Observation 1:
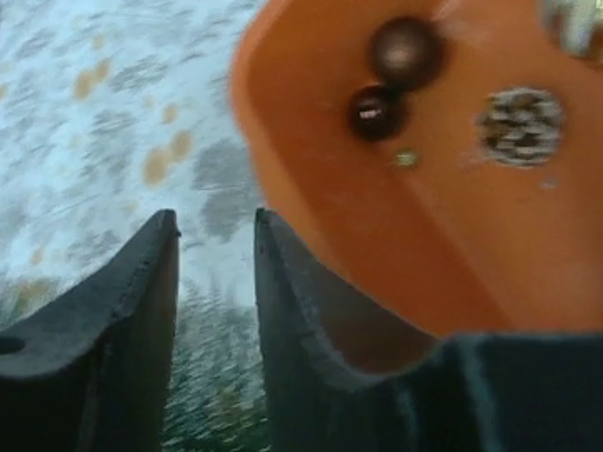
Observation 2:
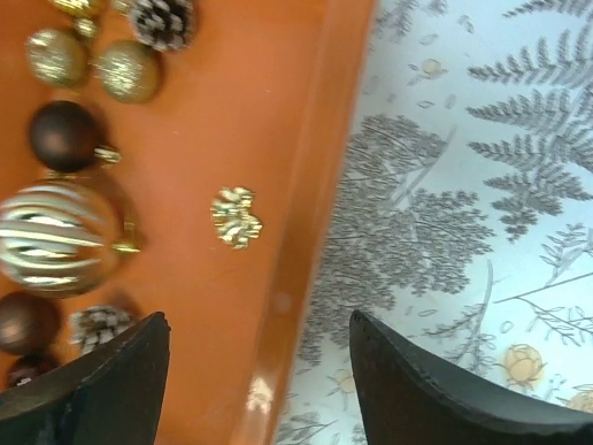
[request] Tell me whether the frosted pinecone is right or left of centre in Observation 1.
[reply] right
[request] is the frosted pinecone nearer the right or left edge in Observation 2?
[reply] left
